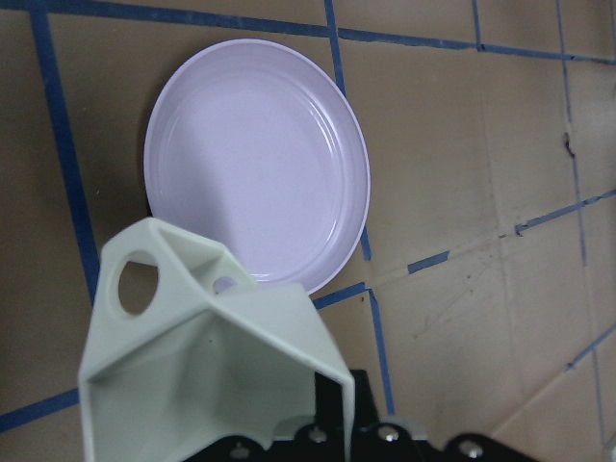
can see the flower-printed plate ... No
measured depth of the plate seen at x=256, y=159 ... 35.5cm
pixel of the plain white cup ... No plain white cup visible
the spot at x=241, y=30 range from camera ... 35.2cm
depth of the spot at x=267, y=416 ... 15.8cm
